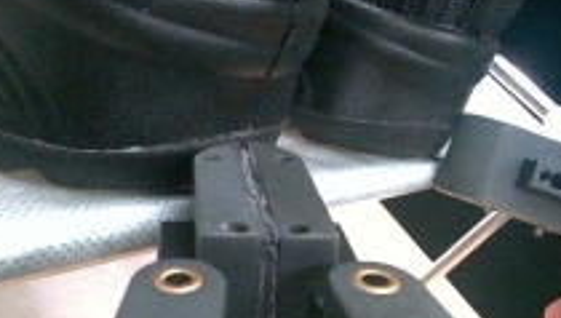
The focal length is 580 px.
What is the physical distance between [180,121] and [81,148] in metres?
0.019

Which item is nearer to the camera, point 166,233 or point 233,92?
point 166,233

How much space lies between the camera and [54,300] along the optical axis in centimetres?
29.6

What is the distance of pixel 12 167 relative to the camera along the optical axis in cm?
10.1

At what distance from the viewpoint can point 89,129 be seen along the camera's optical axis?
10.3 cm

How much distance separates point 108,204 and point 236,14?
42mm

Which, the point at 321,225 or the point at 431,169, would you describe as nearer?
the point at 321,225

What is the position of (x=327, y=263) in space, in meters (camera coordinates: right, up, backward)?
(0.006, -0.015, -0.084)

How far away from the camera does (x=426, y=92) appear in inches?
6.33

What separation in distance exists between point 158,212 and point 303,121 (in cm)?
6.3

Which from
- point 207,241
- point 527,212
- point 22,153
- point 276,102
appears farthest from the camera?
point 527,212

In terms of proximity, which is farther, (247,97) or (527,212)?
(527,212)

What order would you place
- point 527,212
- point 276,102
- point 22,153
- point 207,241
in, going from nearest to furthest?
point 207,241
point 22,153
point 276,102
point 527,212

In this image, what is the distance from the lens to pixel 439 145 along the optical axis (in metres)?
0.177

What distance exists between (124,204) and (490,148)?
10.7cm

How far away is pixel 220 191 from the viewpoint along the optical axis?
92 mm

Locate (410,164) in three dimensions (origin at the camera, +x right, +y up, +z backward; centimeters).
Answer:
(3.6, -0.2, -17.2)

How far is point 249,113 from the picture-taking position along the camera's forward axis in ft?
0.389

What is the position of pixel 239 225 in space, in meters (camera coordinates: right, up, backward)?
(-0.006, -0.010, -0.083)

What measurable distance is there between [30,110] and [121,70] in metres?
0.018

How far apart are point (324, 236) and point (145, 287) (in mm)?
28

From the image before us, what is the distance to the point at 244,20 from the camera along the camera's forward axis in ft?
0.348

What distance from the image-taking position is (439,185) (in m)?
0.175
